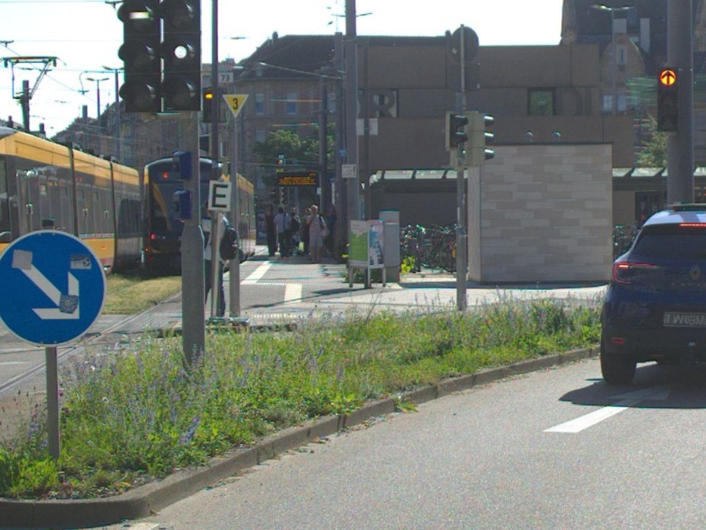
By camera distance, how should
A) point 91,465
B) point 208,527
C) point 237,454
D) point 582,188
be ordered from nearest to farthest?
point 208,527 → point 91,465 → point 237,454 → point 582,188

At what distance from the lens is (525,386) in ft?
67.2

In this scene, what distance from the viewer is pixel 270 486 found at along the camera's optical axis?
523 inches

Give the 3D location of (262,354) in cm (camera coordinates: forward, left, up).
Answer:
(1911, 73, -72)

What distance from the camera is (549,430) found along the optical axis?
1666 centimetres

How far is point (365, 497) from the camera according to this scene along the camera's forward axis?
42.3ft

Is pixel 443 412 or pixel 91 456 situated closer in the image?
pixel 91 456

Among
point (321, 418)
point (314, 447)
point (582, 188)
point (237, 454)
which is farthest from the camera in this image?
point (582, 188)

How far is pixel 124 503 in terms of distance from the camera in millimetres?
11858

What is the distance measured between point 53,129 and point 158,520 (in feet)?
134

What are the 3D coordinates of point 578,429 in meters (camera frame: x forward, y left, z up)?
(16.84, -1.60, -1.16)

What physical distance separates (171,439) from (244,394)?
11.1ft

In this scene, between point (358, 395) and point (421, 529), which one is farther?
point (358, 395)

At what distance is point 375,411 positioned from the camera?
667 inches

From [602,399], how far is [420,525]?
25.9 ft

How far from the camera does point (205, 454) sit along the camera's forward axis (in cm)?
1325

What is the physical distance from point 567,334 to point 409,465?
394 inches

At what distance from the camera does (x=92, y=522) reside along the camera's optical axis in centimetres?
1166

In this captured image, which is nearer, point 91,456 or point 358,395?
point 91,456

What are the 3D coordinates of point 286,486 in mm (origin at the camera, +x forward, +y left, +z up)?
(13250, 371, -1227)

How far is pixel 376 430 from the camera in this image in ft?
54.1

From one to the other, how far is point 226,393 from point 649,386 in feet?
19.0

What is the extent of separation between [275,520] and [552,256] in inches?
1435
